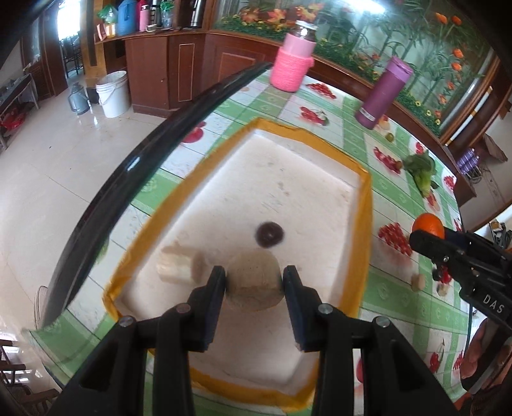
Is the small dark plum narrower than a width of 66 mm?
Yes.
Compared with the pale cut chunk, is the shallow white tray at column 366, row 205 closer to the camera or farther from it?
farther
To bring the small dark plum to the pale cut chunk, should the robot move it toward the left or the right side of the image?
left
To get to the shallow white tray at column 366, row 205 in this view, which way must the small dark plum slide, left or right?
right
